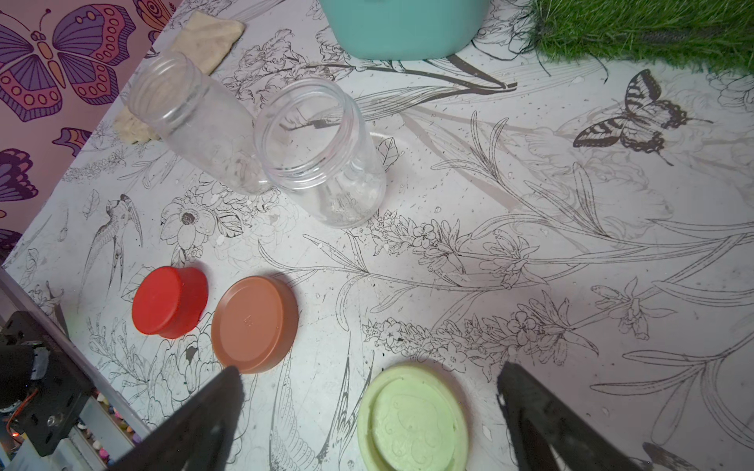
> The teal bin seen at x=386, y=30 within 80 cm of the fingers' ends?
yep
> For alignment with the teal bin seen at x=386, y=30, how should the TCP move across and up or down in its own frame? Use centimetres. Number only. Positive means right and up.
1.4, 13.9
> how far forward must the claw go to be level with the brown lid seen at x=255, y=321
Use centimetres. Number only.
12.2
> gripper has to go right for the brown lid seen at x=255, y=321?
nope
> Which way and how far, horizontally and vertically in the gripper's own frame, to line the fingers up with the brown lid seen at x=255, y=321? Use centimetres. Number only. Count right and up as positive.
-10.8, -9.2
